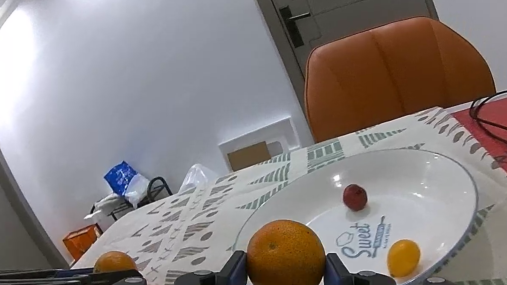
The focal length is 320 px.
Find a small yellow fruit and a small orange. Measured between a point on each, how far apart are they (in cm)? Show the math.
Small yellow fruit: pixel (405, 252), depth ≈ 20.3 cm
Small orange: pixel (286, 254), depth ≈ 12.3 cm
Gap across the image ≈ 8.2 cm
Depth gap = 20.3 − 12.3 = 8.0 cm
Distance = √(gap across the image² + depth gap²) = √(8.2² + 8.0²) = 11.5 cm
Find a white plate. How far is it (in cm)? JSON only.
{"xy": [421, 196], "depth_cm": 27.1}
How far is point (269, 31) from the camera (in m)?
1.562
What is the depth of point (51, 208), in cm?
227.2
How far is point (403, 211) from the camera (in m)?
0.274
